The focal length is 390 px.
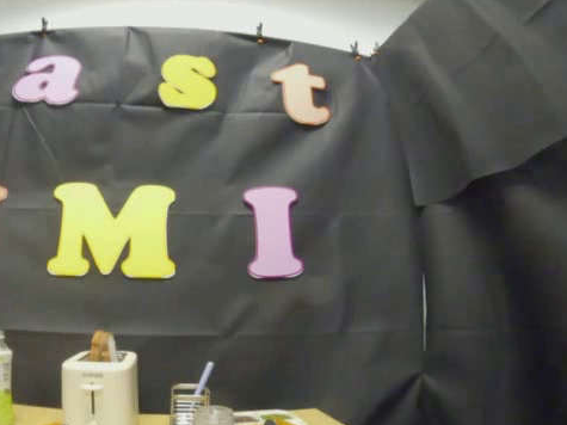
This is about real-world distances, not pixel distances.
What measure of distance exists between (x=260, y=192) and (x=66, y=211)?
1.729 feet

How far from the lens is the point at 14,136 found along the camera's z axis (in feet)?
2.94

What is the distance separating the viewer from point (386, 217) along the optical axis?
1.06 m

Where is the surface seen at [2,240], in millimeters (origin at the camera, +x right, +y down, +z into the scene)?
(-702, 59, 787)

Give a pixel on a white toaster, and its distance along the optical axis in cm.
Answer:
[99, 394], 49.9 cm

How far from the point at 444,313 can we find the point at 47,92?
135.1 centimetres

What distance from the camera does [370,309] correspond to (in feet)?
3.22

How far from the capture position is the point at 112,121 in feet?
3.31

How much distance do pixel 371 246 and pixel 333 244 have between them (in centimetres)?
10.8

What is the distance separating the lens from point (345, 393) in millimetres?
899

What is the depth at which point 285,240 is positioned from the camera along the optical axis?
103.3 centimetres

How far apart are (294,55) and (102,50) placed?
651mm

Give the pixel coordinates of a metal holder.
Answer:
(185,411)

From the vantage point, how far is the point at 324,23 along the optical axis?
142.8 cm

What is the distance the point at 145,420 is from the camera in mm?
636

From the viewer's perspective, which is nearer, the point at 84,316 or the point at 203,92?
the point at 84,316

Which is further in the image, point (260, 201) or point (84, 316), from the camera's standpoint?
point (260, 201)

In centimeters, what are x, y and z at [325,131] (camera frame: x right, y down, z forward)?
(13.8, -28.2, 115.7)
